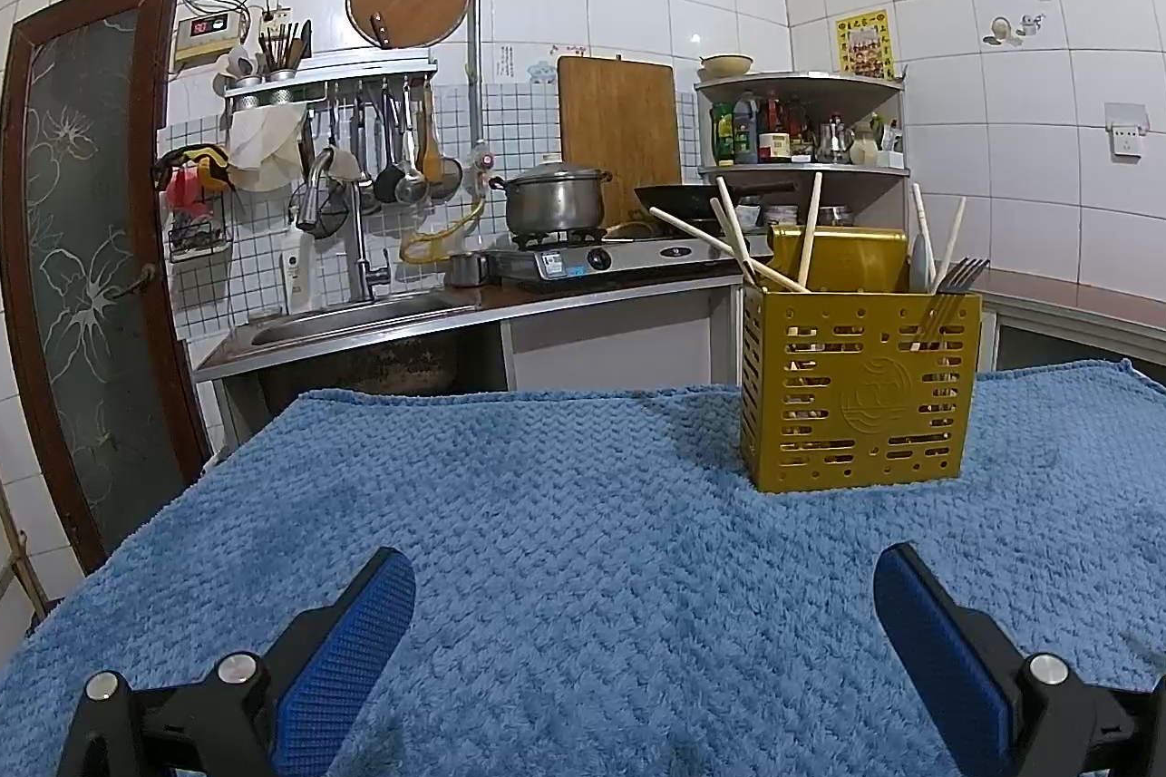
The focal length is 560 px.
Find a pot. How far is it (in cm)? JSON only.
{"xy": [549, 199], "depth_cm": 124.2}
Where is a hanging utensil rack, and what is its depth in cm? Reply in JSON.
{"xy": [354, 71], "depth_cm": 113.2}
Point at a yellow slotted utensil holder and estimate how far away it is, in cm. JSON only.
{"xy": [859, 393], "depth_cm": 32.8}
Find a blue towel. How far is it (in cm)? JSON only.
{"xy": [605, 541], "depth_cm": 30.7}
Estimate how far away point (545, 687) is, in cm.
20.4
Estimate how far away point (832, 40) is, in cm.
179.1
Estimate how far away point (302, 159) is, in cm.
117.8
